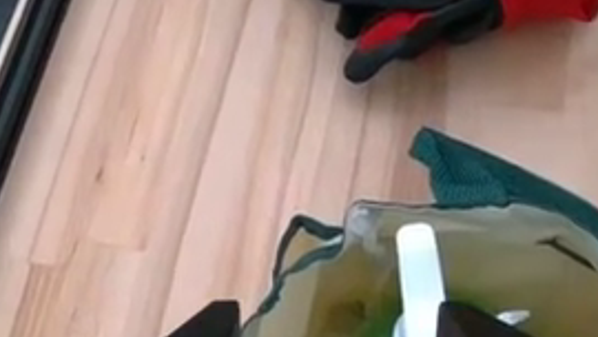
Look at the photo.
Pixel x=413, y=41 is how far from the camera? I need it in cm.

That's 42.4 centimetres.

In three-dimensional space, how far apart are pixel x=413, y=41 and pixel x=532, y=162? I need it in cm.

My estimate is 9.9 centimetres.

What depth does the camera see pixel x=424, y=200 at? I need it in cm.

41.8 centimetres.

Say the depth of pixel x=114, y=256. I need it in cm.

The depth is 42.9 centimetres.

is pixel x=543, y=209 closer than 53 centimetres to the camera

yes

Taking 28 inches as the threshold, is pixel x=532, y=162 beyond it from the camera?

no

